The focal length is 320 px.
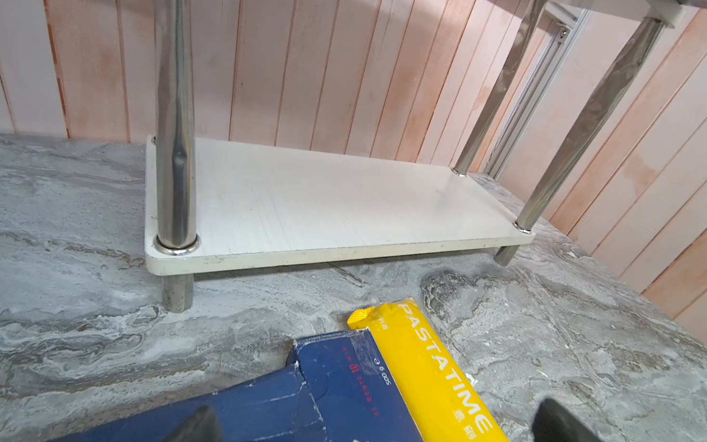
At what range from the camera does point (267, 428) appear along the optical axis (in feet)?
0.53

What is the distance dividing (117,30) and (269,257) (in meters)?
0.35

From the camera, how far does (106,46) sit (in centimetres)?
41.9

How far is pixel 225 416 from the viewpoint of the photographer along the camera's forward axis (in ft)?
0.53

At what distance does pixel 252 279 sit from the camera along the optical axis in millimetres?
326

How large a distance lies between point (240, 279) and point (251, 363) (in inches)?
3.40

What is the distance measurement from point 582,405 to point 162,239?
0.42 m

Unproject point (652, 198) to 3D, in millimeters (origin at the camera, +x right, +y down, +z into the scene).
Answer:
(602, -43, 605)

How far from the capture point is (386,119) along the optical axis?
647 millimetres

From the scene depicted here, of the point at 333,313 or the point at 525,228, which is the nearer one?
the point at 333,313

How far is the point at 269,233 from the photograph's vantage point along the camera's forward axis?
28.6cm

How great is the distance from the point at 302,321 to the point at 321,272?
0.07m

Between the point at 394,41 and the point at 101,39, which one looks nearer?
the point at 101,39

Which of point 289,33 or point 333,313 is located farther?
point 289,33

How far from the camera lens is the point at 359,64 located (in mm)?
566

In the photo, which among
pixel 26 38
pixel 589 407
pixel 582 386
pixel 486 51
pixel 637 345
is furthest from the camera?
pixel 486 51

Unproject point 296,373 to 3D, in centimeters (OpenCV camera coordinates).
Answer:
(-3.3, 8.4, 18.9)

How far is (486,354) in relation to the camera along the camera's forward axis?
0.34 meters

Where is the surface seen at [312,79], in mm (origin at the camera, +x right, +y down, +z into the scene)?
(-66, -217, 544)

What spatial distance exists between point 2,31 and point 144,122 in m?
0.14

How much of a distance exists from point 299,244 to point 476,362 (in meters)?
0.21

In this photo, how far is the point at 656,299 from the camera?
0.60 m

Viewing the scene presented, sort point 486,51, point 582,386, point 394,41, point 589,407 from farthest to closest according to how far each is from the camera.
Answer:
point 486,51 > point 394,41 > point 582,386 > point 589,407
